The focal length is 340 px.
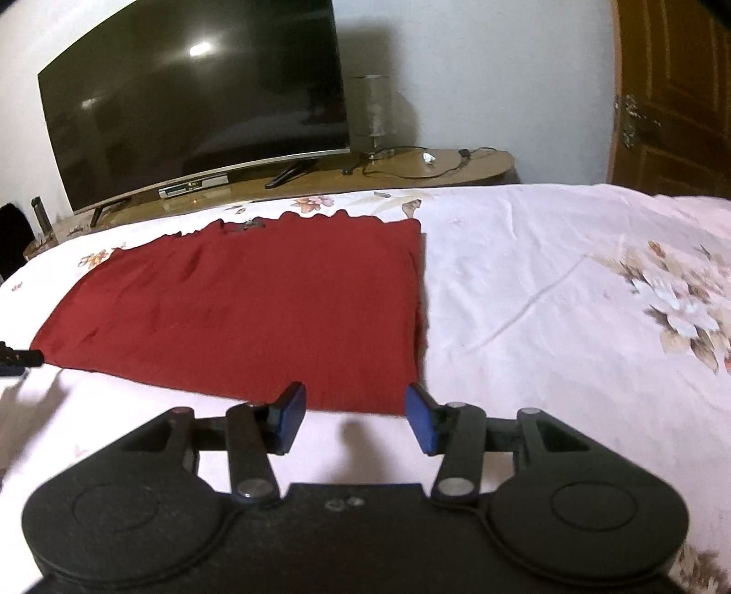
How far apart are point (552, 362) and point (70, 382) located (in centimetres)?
38.5

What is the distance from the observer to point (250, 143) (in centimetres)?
85.1

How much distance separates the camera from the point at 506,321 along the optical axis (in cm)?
23.3

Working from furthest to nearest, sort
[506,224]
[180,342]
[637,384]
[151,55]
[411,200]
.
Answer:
[151,55]
[411,200]
[506,224]
[180,342]
[637,384]

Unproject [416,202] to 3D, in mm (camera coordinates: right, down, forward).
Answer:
(79, -140, 432)

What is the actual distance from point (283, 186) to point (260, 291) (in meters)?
0.644

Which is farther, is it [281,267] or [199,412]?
[281,267]

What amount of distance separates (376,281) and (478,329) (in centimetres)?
9.2

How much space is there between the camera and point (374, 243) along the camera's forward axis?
0.330 meters

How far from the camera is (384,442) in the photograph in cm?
16.8

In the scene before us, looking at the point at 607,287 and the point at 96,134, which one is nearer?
the point at 607,287

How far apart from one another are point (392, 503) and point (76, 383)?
0.298m

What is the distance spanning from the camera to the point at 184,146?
85.2 cm

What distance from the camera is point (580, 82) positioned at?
788mm

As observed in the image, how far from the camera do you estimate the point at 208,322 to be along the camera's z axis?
10.25 inches

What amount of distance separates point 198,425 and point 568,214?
0.463 meters

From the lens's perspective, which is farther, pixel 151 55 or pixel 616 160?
pixel 616 160

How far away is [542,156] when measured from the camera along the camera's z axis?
0.988 m

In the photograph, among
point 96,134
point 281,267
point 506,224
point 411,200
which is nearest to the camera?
point 281,267

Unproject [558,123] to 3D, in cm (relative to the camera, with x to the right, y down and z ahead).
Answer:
(70.4, -64.4, 90.5)

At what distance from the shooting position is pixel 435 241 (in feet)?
1.114

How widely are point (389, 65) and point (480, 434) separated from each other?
1.141 m

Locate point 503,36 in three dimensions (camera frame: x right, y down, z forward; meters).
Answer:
(0.473, -0.878, 0.758)
